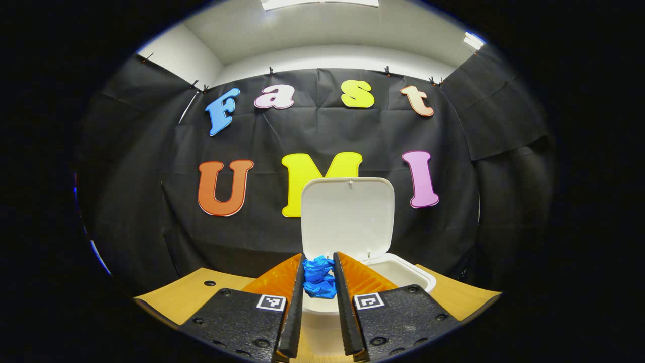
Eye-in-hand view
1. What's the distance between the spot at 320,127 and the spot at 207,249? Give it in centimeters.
82.2
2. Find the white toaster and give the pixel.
White toaster not visible
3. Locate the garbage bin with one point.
403,272
